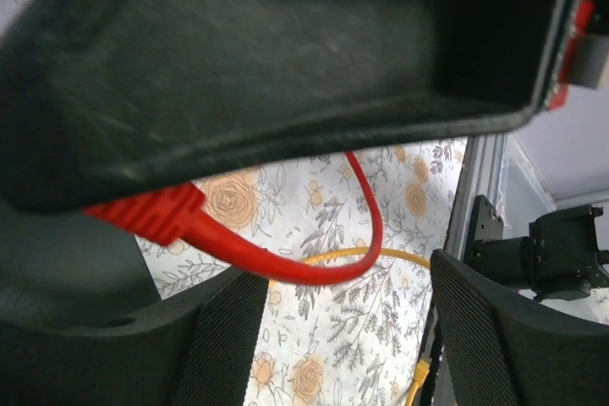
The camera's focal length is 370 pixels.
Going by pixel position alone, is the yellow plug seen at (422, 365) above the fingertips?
no
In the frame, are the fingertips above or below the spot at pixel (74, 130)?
below
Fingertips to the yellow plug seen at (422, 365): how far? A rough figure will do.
26 centimetres
